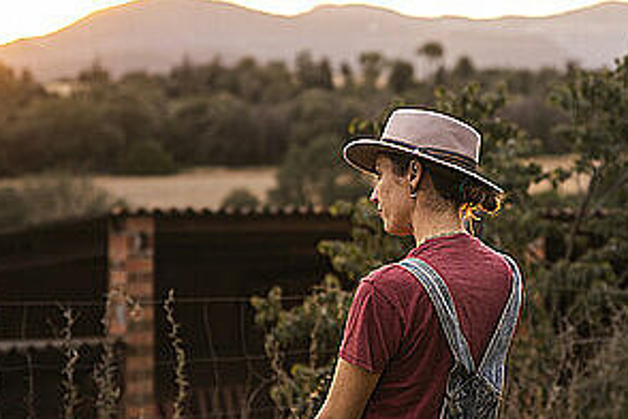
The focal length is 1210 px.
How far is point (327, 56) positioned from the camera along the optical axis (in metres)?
65.1

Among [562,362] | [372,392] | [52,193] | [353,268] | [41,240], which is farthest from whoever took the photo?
[52,193]

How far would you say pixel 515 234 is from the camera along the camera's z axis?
25.8 feet

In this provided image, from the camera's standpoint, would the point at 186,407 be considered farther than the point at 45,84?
No

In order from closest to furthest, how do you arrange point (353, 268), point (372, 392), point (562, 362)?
point (372, 392)
point (562, 362)
point (353, 268)

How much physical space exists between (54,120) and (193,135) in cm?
666

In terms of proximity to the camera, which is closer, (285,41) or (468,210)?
(468,210)

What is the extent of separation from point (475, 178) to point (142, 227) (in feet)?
21.7

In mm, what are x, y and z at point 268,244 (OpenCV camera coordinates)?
(-468, 365, 12529)

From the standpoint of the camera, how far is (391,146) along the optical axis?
8.84ft

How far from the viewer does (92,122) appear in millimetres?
58389

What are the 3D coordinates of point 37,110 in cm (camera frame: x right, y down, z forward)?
(-1344, -483, 6074)

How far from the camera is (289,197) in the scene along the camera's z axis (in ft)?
155

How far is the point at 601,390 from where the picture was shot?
22.6ft

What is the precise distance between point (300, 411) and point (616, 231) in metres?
3.93

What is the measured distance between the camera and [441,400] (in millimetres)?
2564

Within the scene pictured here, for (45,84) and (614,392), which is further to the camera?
(45,84)

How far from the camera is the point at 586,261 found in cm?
886

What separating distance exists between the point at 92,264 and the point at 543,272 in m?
7.60

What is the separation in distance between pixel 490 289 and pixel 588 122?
6805 mm

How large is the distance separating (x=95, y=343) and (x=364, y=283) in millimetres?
7467

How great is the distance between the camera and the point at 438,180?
273 cm

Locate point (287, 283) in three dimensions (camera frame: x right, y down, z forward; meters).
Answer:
(-0.30, 0.84, 13.87)
